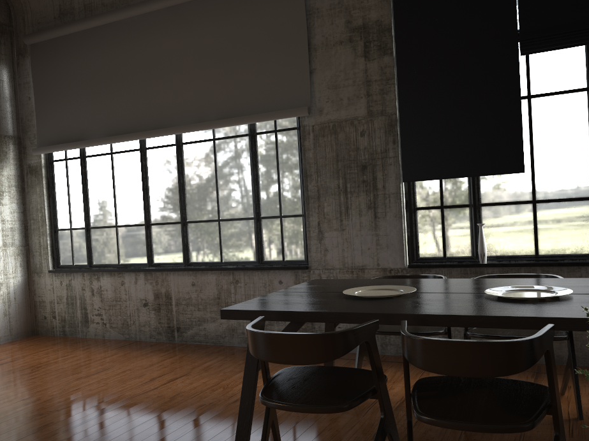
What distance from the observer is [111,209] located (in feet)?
26.3

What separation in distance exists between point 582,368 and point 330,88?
3.85 metres

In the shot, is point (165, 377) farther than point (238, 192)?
No

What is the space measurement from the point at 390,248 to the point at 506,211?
124cm

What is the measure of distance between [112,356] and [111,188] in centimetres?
242

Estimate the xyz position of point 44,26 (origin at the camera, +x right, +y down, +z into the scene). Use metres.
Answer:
(-3.66, -2.85, 8.30)

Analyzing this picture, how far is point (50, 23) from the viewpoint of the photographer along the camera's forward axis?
8249 millimetres

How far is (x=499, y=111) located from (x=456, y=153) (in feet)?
1.89

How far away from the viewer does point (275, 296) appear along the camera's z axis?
4.26 m

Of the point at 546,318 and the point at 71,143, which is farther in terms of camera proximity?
the point at 71,143

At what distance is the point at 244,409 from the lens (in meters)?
3.78

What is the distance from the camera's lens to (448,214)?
6011mm

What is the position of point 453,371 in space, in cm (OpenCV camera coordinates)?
(74, 70, 262)

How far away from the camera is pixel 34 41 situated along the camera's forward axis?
324 inches

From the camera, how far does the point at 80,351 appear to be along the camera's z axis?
7283mm

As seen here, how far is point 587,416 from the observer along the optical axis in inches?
164

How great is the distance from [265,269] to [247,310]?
3089 millimetres

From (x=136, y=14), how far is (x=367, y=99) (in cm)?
340

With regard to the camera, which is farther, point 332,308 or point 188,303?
point 188,303

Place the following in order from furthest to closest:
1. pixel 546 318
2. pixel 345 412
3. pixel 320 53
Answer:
1. pixel 320 53
2. pixel 345 412
3. pixel 546 318

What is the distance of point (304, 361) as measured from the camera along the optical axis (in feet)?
9.69

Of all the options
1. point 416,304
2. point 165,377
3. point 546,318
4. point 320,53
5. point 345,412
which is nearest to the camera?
point 546,318

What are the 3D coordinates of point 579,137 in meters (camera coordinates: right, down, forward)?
(2.72, -0.79, 5.47)
